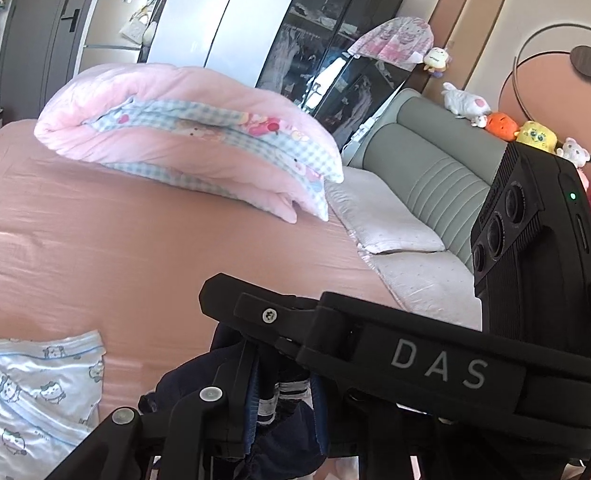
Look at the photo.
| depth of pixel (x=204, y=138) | 71.7 cm. |
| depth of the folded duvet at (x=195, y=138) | 70.5 cm. |
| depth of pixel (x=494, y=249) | 10.8 cm. |
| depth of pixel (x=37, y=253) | 41.8 cm. |
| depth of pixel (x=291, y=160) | 85.1 cm. |
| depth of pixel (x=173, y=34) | 138.4 cm. |
